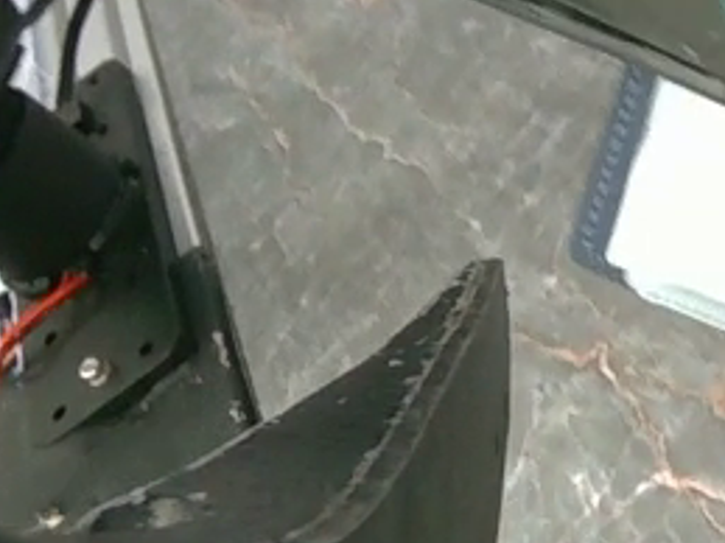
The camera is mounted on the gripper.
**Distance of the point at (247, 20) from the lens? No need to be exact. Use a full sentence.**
The point at (247, 20) has a depth from the camera of 57 cm.

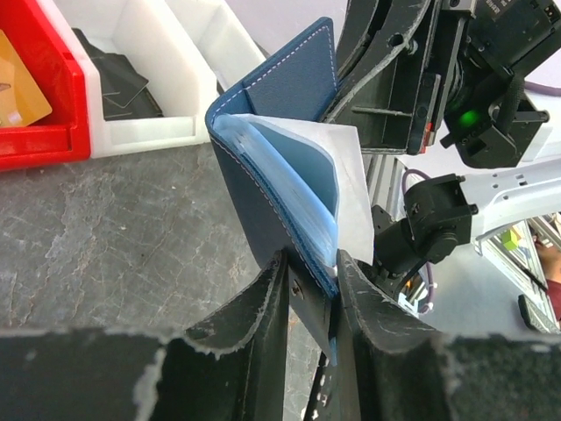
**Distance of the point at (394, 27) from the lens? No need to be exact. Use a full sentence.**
The point at (394, 27) has a depth from the camera of 20 cm.

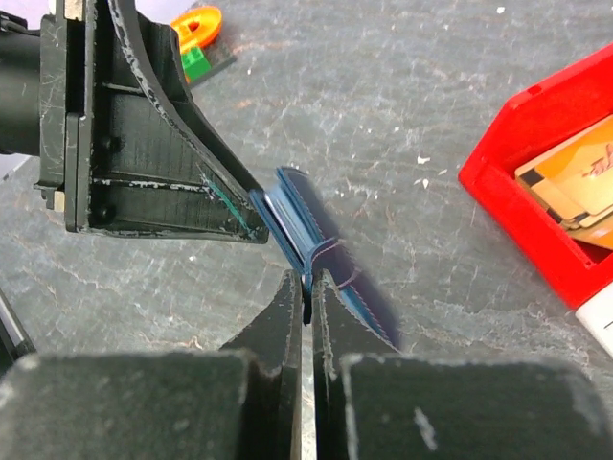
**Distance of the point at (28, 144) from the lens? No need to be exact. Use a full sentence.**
The point at (28, 144) has a depth from the camera of 19 cm.

